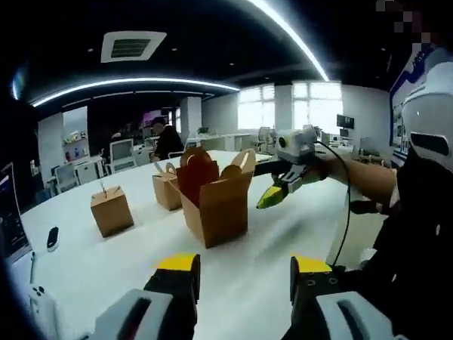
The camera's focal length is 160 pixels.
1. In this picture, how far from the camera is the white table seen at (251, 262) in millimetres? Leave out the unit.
216
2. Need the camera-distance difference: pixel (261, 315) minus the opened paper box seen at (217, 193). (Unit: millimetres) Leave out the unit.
-115
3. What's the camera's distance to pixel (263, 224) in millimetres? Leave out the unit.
317
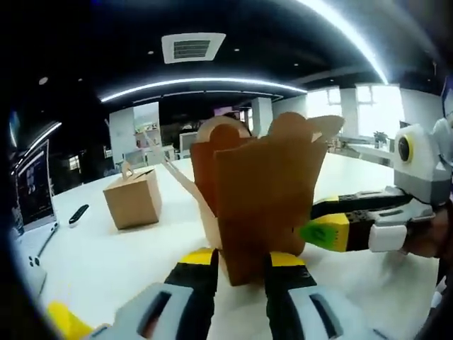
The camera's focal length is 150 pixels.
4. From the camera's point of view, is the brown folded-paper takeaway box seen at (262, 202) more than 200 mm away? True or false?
False.
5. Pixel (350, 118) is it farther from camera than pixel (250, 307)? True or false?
True.
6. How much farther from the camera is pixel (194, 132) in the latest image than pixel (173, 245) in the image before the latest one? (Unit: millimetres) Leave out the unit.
2111
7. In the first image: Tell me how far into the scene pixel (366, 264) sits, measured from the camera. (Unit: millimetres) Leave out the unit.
264
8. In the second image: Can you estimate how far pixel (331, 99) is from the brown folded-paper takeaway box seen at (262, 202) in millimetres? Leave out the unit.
5340
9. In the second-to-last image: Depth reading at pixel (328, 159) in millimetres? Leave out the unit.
310
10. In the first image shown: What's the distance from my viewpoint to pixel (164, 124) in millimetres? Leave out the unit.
2357
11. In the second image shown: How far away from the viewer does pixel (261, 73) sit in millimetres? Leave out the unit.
3126
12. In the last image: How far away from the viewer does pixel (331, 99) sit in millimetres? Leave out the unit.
3568
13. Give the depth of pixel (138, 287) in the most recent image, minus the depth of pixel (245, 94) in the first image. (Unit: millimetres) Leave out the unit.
-5127
